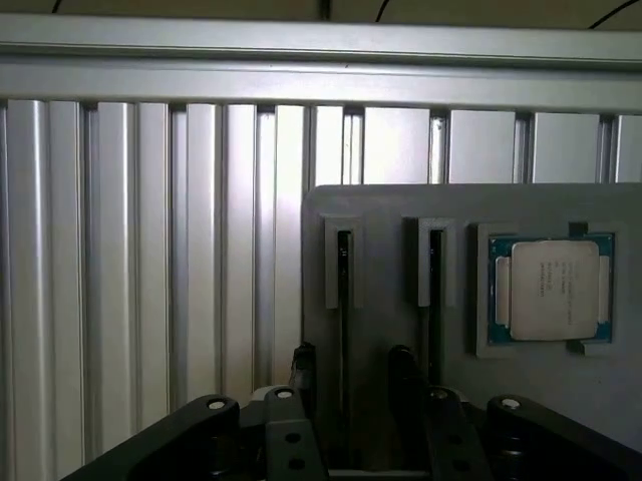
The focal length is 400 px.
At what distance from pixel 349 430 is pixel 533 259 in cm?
10.7

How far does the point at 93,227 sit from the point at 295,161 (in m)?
0.100

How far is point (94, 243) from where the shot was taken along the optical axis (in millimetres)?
184

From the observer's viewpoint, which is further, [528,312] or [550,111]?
[550,111]

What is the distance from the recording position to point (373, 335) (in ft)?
0.575

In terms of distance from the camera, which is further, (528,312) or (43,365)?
(43,365)

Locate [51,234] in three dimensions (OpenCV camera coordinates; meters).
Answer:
(-0.125, -0.005, 0.182)

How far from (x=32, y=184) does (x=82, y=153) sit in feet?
0.088

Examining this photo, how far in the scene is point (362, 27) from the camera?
0.582 feet

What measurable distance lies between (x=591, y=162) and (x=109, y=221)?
226mm

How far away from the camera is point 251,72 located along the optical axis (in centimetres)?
18.0

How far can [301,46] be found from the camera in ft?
0.581

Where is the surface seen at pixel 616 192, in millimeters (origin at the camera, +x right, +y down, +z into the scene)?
(133, -24, 176)

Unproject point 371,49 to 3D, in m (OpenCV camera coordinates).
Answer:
(0.023, -0.089, 0.178)

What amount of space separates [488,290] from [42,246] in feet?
0.661

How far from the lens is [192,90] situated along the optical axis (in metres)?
0.179

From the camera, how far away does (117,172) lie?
7.12 inches

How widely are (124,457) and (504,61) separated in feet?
0.672

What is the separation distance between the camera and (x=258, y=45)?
177mm

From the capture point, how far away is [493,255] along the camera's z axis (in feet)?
0.539
